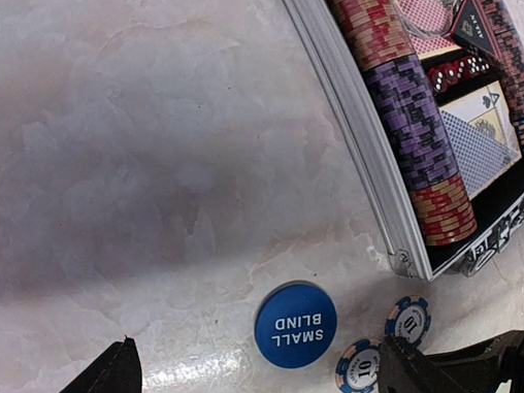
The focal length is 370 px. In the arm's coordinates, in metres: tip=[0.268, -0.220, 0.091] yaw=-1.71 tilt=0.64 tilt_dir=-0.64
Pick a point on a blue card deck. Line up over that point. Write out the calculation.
Blue card deck: at (480, 138)
Going straight down, the gripper lands at: (200, 298)
Gap right in the image ≈ 0.185 m
Gap up in the image ≈ 0.087 m
Image right, in the arm's axes = (cos(yaw), sin(yaw)) = (cos(-1.71), sin(-1.71)) = (-0.139, -0.990)
Image up, in the arm's axes = (-sin(yaw), cos(yaw)) = (0.990, -0.139)
Move = gap right × image right + gap up × image up = 0.185 × (-0.139, -0.990) + 0.087 × (0.990, -0.139) = (0.060, -0.195) m
Target = tip + move = (0.268, -0.220) + (0.060, -0.195) = (0.328, -0.415) m
Length of the move = √(0.060² + (-0.195)²) = 0.204 m
Already lined up (within 0.02 m)? 0.204 ≥ 0.02, so no
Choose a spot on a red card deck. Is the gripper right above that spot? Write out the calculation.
Red card deck: at (418, 9)
Going straight down, the gripper lands at: (200, 298)
Gap right in the image ≈ 0.131 m
Gap up in the image ≈ 0.167 m
Image right, in the arm's axes = (cos(yaw), sin(yaw)) = (cos(-1.71), sin(-1.71)) = (-0.139, -0.990)
Image up, in the arm's axes = (-sin(yaw), cos(yaw)) = (0.990, -0.139)
Move = gap right × image right + gap up × image up = 0.131 × (-0.139, -0.990) + 0.167 × (0.990, -0.139) = (0.147, -0.153) m
Target = tip + move = (0.268, -0.220) + (0.147, -0.153) = (0.415, -0.373) m
Length of the move = √(0.147² + (-0.153)²) = 0.212 m
Lined up (within 0.02 m)? 0.212 ≥ 0.02, so no
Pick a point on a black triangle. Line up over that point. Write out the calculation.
Black triangle: at (475, 25)
Going straight down, the gripper lands at: (200, 298)
Gap right in the image ≈ 0.193 m
Gap up in the image ≈ 0.173 m
Image right, in the arm's axes = (cos(yaw), sin(yaw)) = (cos(-1.71), sin(-1.71)) = (-0.139, -0.990)
Image up, in the arm's axes = (-sin(yaw), cos(yaw)) = (0.990, -0.139)
Move = gap right × image right + gap up × image up = 0.193 × (-0.139, -0.990) + 0.173 × (0.990, -0.139) = (0.144, -0.215) m
Target = tip + move = (0.268, -0.220) + (0.144, -0.215) = (0.412, -0.435) m
Length of the move = √(0.144² + (-0.215)²) = 0.259 m
Already lined up (within 0.02 m)? 0.259 ≥ 0.02, so no
